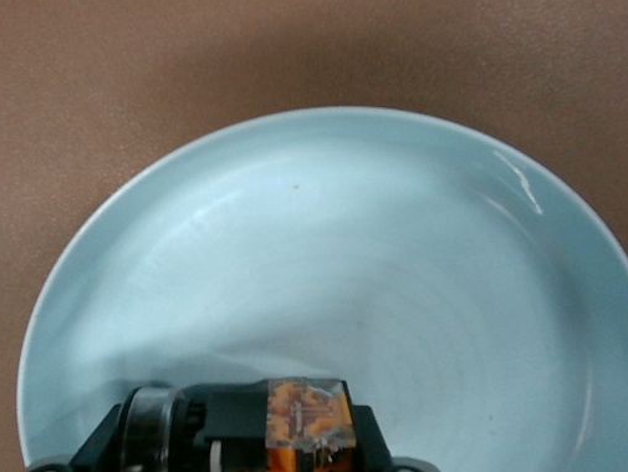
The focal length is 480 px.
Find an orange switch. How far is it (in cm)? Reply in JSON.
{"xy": [292, 435], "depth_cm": 12.3}
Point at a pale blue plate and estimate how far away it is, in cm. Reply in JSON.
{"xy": [367, 255], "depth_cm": 14.1}
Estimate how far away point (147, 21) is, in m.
0.13
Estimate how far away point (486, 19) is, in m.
0.13
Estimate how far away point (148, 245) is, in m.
0.14
